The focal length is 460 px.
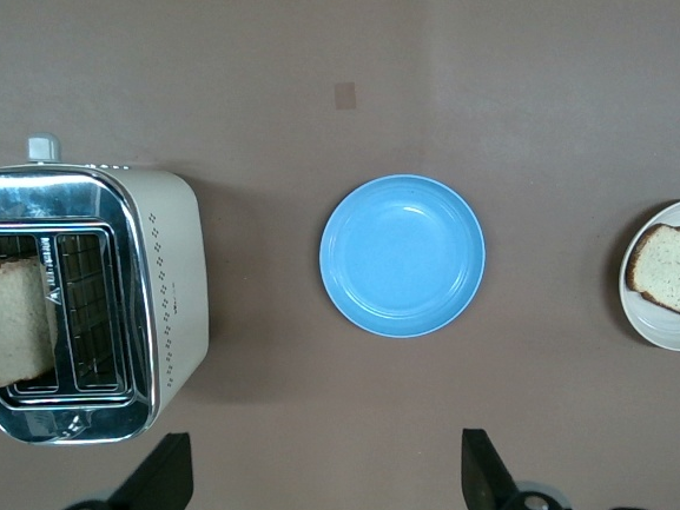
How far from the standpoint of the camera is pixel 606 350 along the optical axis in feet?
1.919

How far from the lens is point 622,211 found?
1.820ft

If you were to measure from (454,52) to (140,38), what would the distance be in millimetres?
356

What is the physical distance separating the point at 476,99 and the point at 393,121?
102 millimetres

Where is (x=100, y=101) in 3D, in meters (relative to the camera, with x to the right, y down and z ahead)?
(-0.275, -0.176, 0.539)

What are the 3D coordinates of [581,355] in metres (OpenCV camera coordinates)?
(0.321, 0.133, 0.587)

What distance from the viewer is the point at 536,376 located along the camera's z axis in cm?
59.2

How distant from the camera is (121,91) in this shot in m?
0.537

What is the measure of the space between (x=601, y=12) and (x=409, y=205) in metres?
0.311

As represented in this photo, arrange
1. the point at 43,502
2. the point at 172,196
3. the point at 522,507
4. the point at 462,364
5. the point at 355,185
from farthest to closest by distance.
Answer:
the point at 43,502 > the point at 462,364 > the point at 355,185 > the point at 172,196 > the point at 522,507

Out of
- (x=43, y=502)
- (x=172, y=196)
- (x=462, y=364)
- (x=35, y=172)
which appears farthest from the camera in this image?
(x=43, y=502)

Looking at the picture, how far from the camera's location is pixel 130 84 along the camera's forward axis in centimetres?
53.6

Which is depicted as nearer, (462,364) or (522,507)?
(522,507)

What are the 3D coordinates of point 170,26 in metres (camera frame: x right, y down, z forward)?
(-0.190, -0.256, 0.525)

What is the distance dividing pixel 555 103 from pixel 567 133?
0.039 m

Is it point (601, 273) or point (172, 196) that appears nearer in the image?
point (172, 196)

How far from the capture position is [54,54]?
0.531 metres

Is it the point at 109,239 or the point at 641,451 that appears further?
the point at 641,451

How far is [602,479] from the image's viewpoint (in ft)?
2.025

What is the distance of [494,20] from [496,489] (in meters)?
0.542

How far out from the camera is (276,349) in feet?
1.932

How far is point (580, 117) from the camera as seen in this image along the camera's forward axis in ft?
1.762

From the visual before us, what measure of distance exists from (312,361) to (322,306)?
2.92 inches
